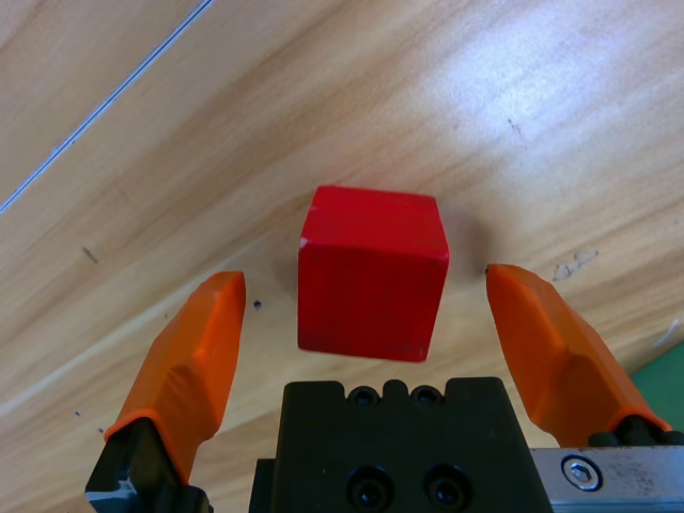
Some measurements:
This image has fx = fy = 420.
What's the depth of the spot at (311,341) in this frame? Tell me briefly.
Depth: 12.8 centimeters.
Find the distance between the red cube at (372,274) and the camera. Tell me briefly.
Approximately 11.4 centimeters.
how about the spot at (665,376), is it farther than 30 centimeters from the camera
No.
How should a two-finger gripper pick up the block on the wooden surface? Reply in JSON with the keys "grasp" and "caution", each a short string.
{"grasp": "Centre the fingers around the block and close them on two opposite side faces.", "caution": "Line the fingers up with the faces so the block does not twist or slip as they close."}
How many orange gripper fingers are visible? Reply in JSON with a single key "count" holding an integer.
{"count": 2}
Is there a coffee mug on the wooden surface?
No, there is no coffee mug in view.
